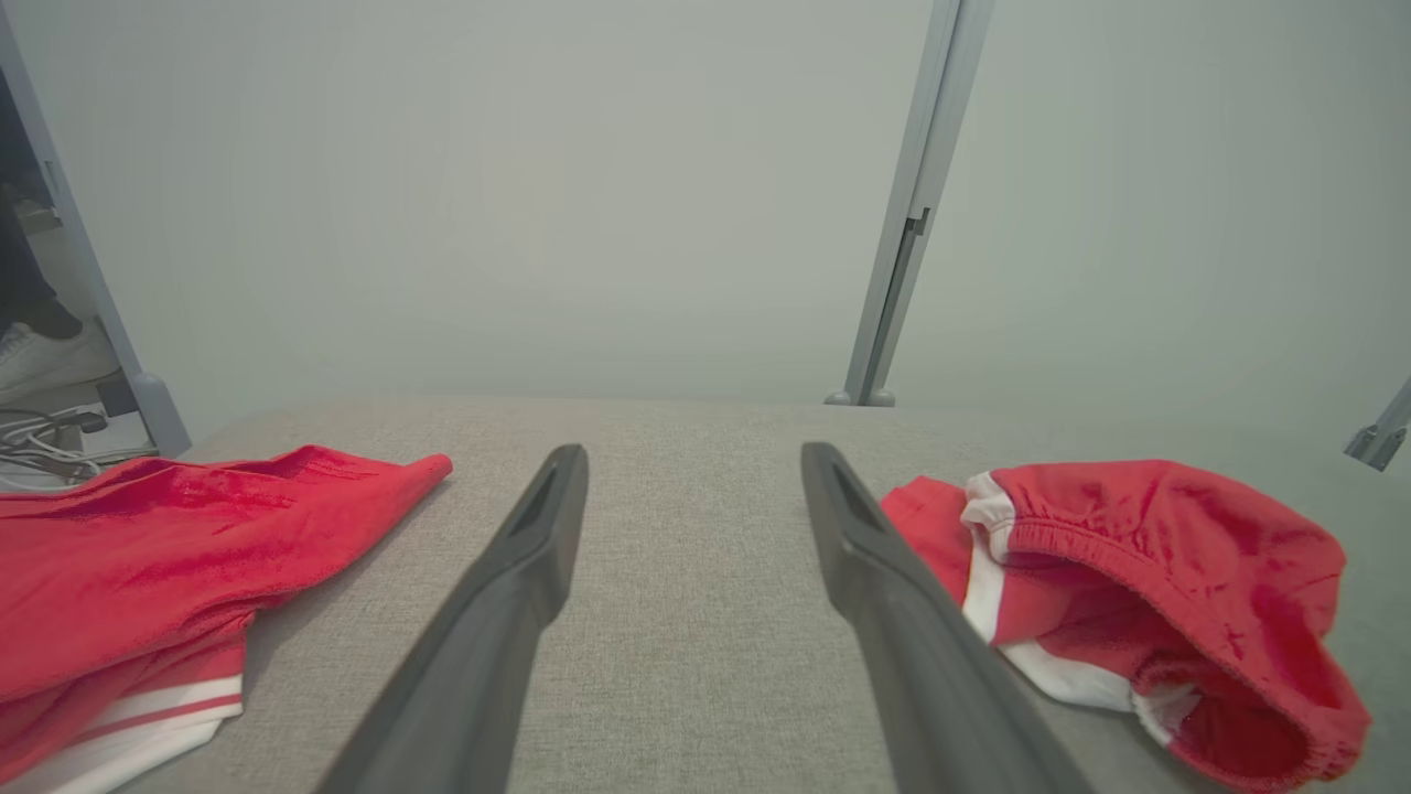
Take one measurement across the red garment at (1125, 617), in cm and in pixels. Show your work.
Actual size ≈ 11.6 cm
Edge pixels: (1082, 704), (1199, 470)
Size in the image = sqrt((1199 - 1082)^2 + (704 - 470)^2) = 262 px
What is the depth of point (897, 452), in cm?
41.6
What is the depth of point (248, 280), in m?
0.650
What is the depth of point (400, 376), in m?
0.733
